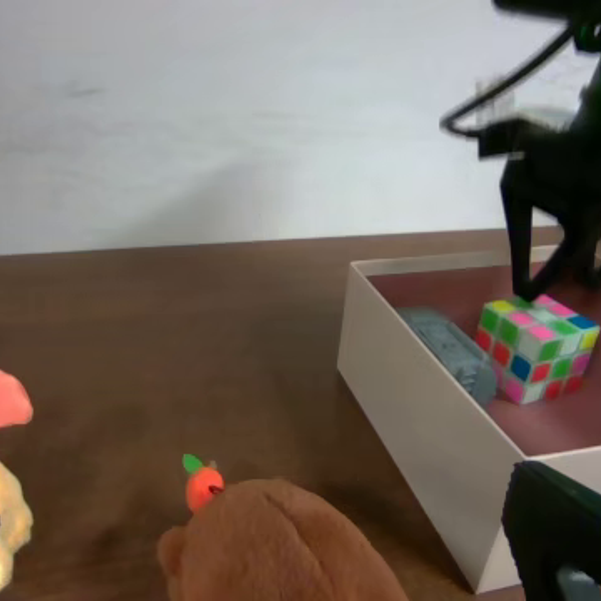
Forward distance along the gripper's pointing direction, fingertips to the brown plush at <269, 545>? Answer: Approx. 2.4 in.
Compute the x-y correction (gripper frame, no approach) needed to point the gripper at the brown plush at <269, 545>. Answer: Right: 0.2 in, down: 3.4 in.
